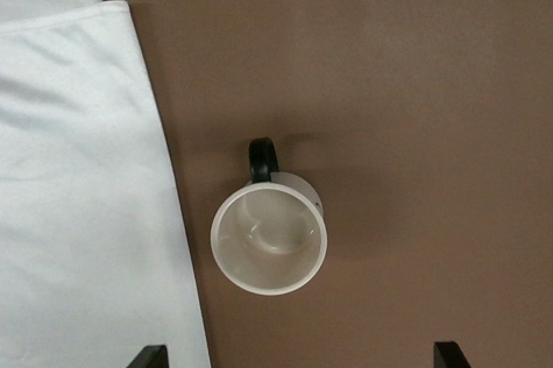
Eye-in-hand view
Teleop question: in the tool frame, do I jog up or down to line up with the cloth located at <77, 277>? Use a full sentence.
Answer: In gripper coordinates, pointing straight at the cloth located at <77, 277> requires the gripper to move down.
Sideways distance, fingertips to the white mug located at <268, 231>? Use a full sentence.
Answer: The TCP must translate sideways to align with the white mug located at <268, 231>, by 5 centimetres left.
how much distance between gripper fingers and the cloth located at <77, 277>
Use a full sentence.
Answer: The gap between the jaw tips and the cloth located at <77, 277> is about 39 centimetres.
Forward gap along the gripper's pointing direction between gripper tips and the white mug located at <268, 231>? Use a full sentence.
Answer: For the fingertips to be even with the white mug located at <268, 231>, the arm must advance 29 centimetres.
